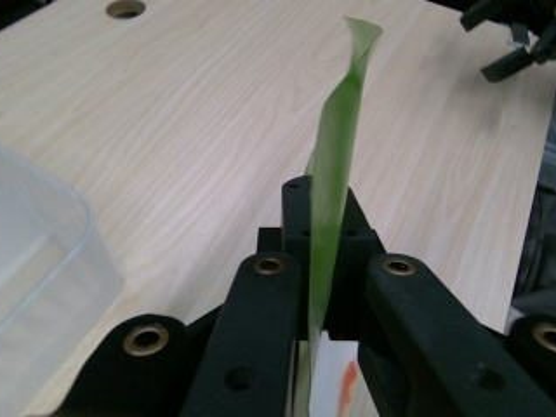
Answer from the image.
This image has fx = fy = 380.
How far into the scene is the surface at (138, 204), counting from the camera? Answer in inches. 12.5 inches or so.
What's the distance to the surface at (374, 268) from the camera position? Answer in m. Somewhere near 0.077 meters.
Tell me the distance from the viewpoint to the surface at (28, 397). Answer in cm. About 23.2 centimeters from the camera.
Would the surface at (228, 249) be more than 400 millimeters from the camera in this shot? nope
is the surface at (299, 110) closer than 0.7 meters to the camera yep
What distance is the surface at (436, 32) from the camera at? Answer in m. That's 0.485 meters.
